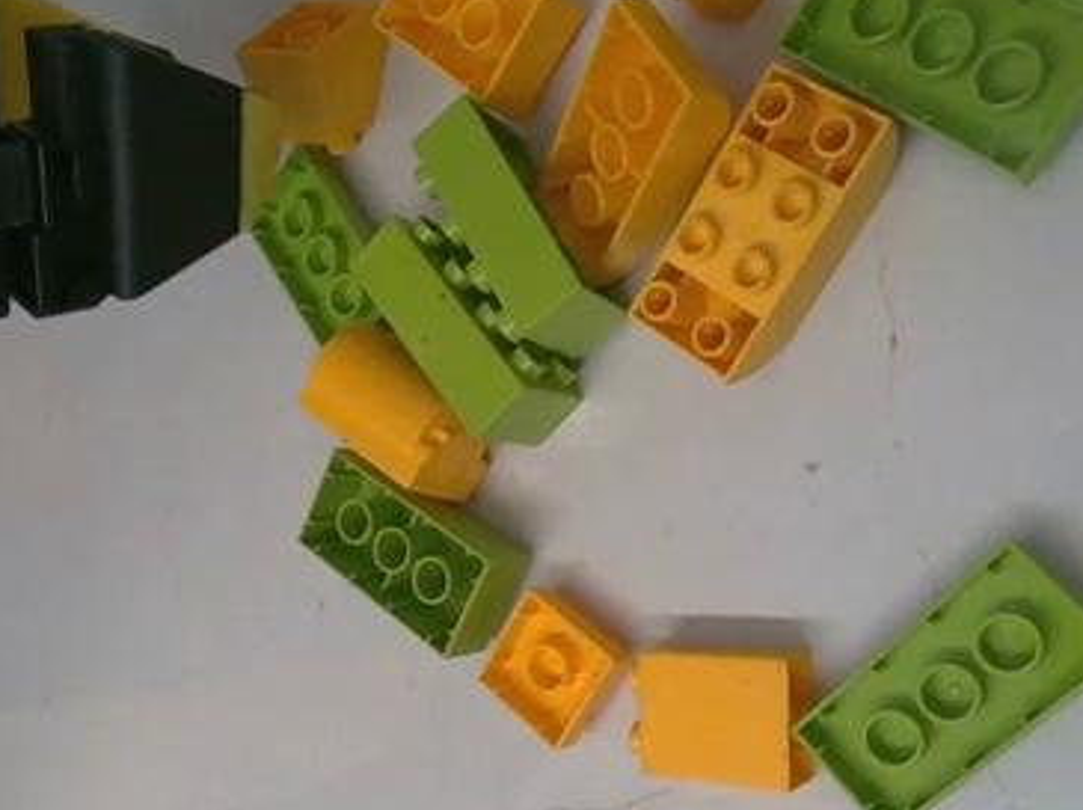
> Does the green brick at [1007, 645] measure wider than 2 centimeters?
yes
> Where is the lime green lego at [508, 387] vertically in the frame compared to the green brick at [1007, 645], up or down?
up
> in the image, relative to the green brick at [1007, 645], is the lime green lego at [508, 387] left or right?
left
